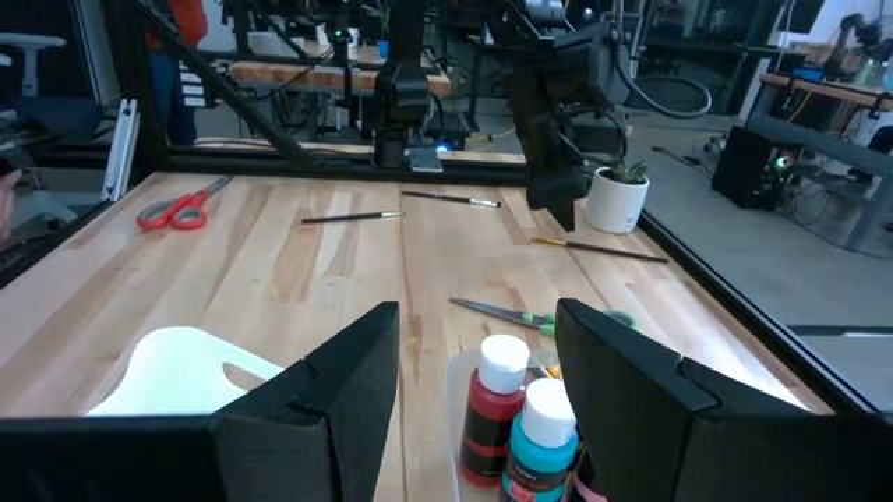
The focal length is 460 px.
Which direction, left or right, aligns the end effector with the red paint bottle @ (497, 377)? right
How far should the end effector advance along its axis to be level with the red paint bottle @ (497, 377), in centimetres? 10.7
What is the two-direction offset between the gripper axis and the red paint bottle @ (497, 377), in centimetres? right by 1.7 / down by 9.4
